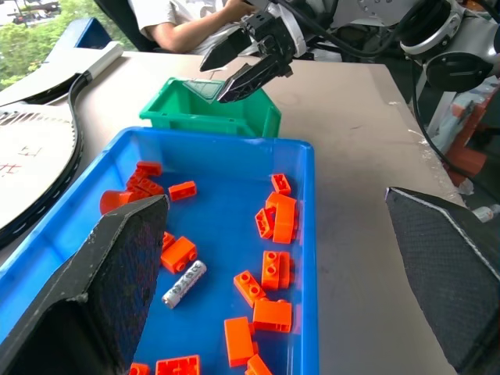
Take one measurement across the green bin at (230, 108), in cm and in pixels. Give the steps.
Physical size ≈ 17.3 cm
Edge pixels: (150, 101), (279, 113)
Apparent size = √((279 - 150)² + (113 - 101)²) = 130 px
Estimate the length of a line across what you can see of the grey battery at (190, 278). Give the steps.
Physical size ≈ 4.5 cm
Edge pixels: (166, 304), (203, 264)
Apparent size = √((203 - 166)² + (304 - 264)²) = 54 px
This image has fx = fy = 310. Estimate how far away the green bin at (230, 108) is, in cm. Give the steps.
Depth = focal length × physical size / apparent size = 310 × 17.3 / 130 = 41.3 cm
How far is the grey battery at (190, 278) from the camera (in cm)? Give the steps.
Depth = focal length × physical size / apparent size = 310 × 4.5 / 54 = 25.8 cm
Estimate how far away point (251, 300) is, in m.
0.254
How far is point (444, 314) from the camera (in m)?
0.071
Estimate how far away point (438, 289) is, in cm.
7.2
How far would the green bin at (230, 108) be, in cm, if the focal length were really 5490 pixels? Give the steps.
Depth = focal length × physical size / apparent size = 5490 × 17.3 / 130 = 730.6 cm
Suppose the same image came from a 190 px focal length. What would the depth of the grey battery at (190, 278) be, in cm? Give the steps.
Depth = focal length × physical size / apparent size = 190 × 4.5 / 54 = 15.8 cm
